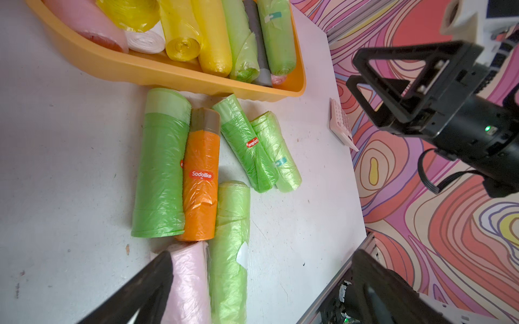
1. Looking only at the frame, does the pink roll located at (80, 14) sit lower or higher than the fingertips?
Higher.
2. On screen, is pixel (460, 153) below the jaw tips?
No.
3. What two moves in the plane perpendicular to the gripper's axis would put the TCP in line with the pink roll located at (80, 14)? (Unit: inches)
5.9 in to the left / 4.8 in up.
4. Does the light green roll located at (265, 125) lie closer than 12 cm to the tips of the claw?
No.
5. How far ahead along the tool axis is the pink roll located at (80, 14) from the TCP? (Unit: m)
0.122 m.
